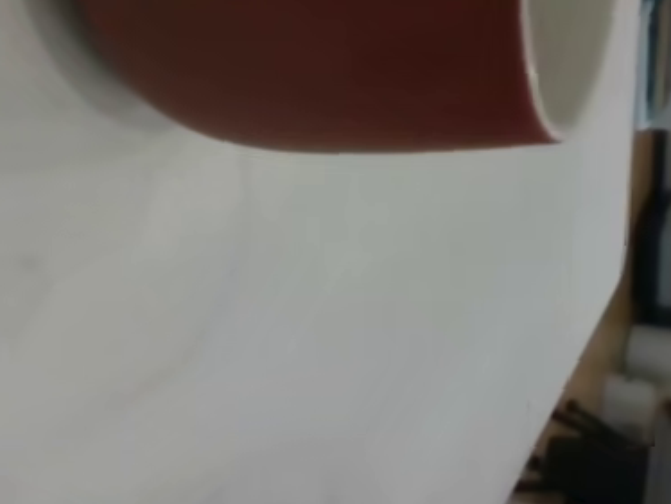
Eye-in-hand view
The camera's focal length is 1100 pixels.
Camera-wise, the point at (192, 336) or the point at (386, 352), which is closer? Return JSON.
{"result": "point at (192, 336)"}

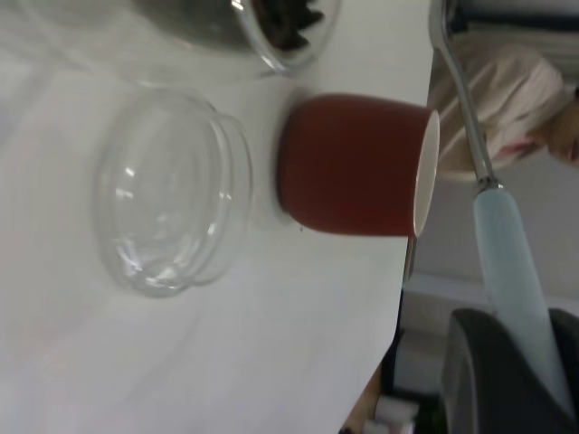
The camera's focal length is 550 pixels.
Camera-wise, the point at (203, 327) or the point at (72, 116), which is closer? Return JSON.
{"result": "point at (72, 116)"}

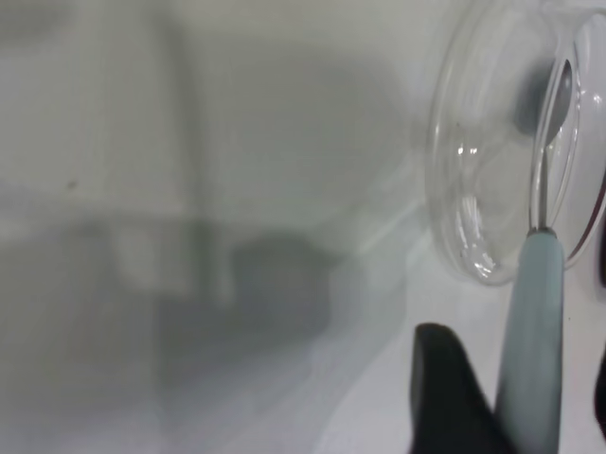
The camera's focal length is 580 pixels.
Camera-wise, the point at (94, 61) or the point at (357, 317), which is closer? Return JSON.
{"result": "point at (94, 61)"}

